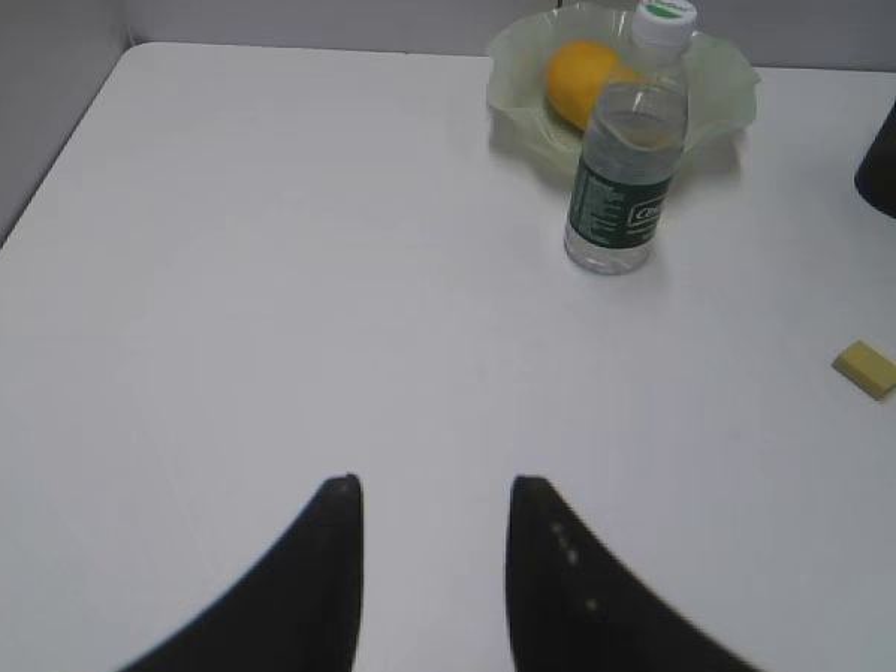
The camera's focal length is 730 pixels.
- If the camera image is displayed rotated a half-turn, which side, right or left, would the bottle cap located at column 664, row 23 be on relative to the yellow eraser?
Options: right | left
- right
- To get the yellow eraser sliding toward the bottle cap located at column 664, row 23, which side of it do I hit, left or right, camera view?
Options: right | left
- right
